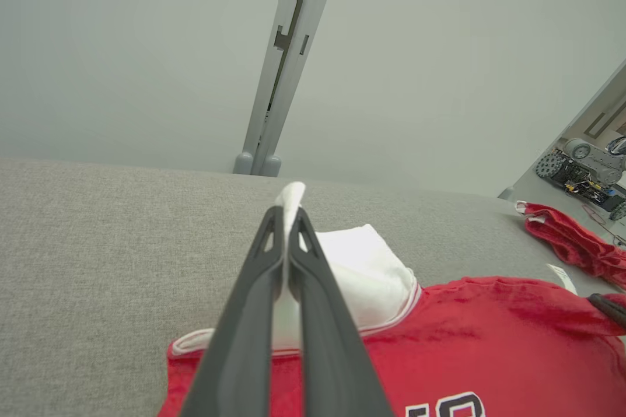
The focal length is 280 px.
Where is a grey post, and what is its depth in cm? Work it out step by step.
Location: (280, 88)
Opposite edges: (259, 81), (295, 90)
Apparent size = √((295 − 259)² + (90 − 81)²) = 37 px
Physical size ≈ 7.6 cm
Depth = focal length × physical size / apparent size = 280 × 7.6 / 37 = 57.5 cm
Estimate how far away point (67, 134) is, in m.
0.53
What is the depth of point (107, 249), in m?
0.21
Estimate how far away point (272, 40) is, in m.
0.51
